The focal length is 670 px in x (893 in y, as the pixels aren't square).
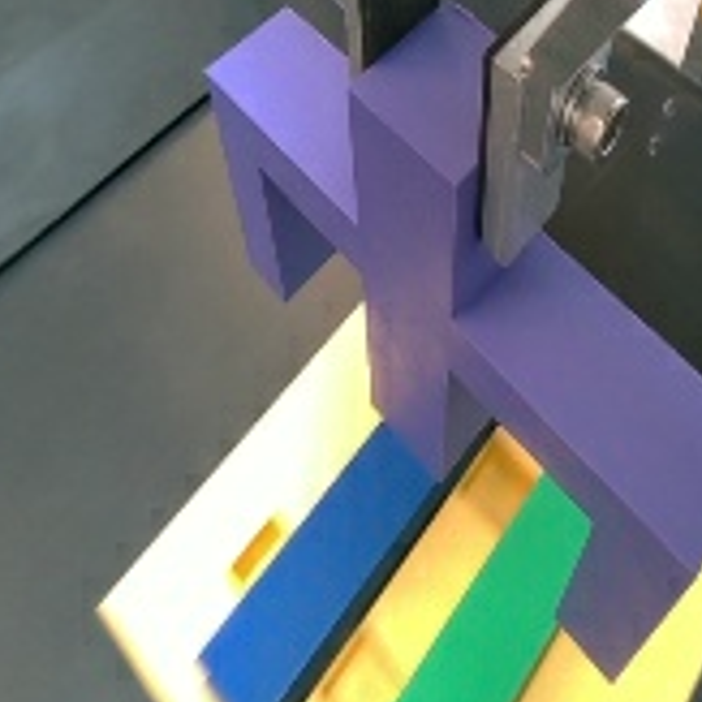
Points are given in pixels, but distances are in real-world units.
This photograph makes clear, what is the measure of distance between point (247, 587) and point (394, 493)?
8.3 centimetres

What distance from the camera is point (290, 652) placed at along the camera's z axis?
30.2cm

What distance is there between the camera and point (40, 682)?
0.386 meters

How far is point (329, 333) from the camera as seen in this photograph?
0.462 m

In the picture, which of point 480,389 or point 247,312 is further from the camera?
point 247,312

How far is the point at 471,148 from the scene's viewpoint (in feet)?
0.424

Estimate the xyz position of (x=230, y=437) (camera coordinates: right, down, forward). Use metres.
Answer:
(-0.075, 0.040, 0.436)

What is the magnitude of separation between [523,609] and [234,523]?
0.148 meters

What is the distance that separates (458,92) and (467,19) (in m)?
0.018

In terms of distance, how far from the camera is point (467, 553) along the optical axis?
0.339 metres

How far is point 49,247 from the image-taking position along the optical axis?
50.6cm

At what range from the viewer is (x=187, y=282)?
0.486m

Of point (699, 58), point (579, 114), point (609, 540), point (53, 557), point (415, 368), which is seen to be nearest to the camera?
point (579, 114)

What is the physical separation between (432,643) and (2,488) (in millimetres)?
284

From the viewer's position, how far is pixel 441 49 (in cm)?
14.2

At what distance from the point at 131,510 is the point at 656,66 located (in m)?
0.357

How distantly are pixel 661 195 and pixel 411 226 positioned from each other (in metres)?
0.280

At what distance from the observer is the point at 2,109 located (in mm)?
493

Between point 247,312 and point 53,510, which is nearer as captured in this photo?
point 53,510

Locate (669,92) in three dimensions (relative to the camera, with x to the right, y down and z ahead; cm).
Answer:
(17.1, -10.4, 34.0)

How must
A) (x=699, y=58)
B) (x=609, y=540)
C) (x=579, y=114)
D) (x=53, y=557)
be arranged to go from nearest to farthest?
(x=579, y=114) < (x=609, y=540) < (x=53, y=557) < (x=699, y=58)

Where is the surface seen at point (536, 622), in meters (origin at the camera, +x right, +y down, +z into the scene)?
(0.082, 0.090, 0.296)

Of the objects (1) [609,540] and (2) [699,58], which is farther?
(2) [699,58]
